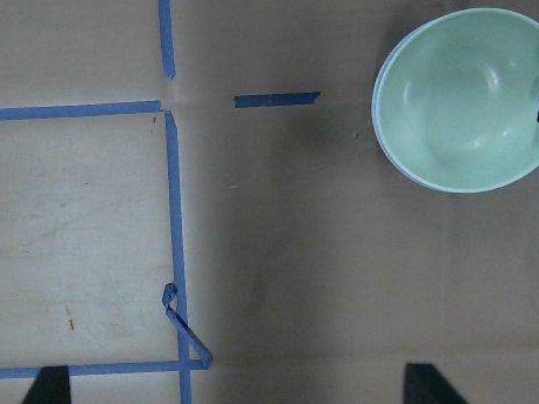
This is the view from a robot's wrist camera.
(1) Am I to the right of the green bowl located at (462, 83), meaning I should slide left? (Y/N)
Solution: N
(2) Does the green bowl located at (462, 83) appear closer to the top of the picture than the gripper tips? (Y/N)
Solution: Y
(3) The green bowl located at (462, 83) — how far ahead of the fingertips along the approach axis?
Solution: 0.310 metres
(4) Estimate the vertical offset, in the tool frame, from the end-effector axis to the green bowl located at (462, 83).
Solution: up: 0.102 metres
